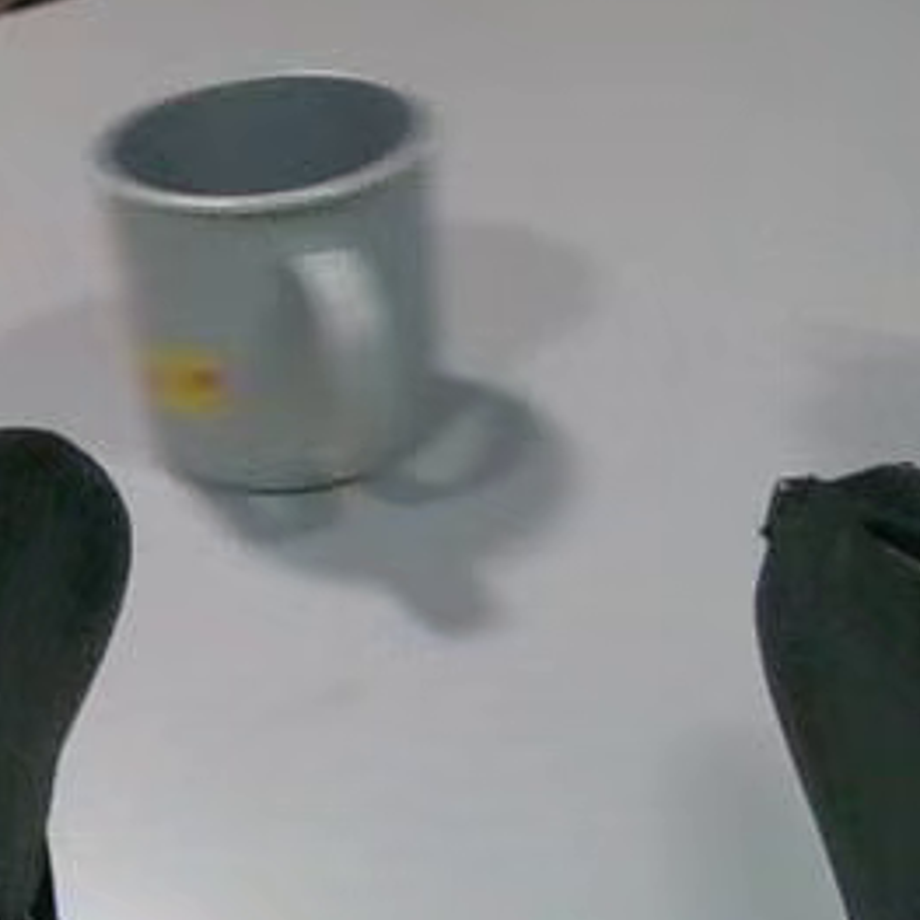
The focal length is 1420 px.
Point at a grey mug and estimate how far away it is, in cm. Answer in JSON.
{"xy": [253, 274], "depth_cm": 30.4}
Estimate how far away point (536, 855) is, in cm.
24.5
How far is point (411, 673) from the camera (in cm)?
28.8
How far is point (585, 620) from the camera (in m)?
0.30
